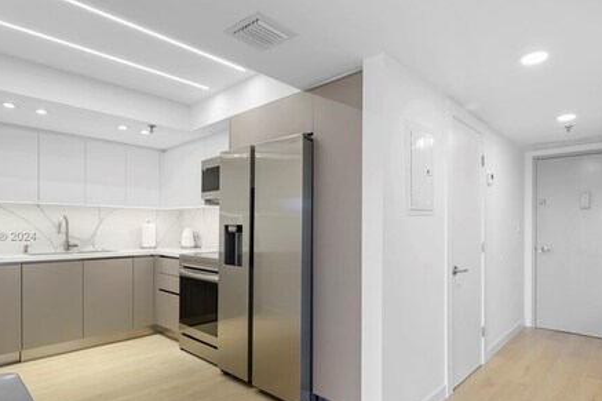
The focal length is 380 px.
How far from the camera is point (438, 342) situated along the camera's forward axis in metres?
2.74

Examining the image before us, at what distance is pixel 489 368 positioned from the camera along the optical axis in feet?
11.0

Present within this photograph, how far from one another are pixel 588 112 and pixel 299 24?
9.49 feet

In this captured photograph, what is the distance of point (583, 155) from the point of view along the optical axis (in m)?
4.54

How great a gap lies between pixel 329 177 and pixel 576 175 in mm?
3657

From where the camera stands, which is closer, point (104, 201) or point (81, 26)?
point (81, 26)

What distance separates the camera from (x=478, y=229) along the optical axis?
351 centimetres

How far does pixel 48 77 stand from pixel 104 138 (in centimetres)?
127

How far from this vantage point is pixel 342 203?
251cm

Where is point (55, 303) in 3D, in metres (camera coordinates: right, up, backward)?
(-2.38, -1.01, -3.56)

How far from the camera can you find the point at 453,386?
2.89m

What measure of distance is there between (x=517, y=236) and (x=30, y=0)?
506 centimetres

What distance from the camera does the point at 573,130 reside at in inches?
158

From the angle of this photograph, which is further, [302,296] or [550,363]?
[550,363]

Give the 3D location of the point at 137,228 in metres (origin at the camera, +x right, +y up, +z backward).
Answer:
(-2.18, -0.39, -4.97)

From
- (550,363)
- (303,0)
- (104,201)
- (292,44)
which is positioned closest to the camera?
(303,0)

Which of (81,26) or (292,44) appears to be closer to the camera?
(292,44)

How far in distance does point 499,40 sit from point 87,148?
4.14 meters

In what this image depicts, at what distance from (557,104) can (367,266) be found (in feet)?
7.47

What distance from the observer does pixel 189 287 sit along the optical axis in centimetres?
368

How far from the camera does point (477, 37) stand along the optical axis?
6.96 feet

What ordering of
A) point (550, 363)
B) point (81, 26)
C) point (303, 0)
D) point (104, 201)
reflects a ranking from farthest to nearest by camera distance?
point (104, 201)
point (550, 363)
point (81, 26)
point (303, 0)

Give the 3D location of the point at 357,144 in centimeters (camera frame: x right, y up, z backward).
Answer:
(36, 35, -246)
